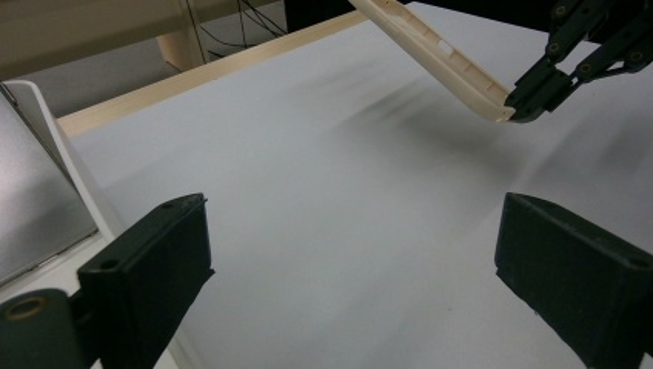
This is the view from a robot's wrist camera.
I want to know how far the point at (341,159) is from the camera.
Looks like 293 mm.
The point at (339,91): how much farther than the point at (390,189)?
Something like 112 mm.
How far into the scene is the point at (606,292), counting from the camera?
About 64 mm from the camera.
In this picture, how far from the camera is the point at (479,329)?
About 185 mm from the camera.
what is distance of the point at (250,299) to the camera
Looks like 202 mm.
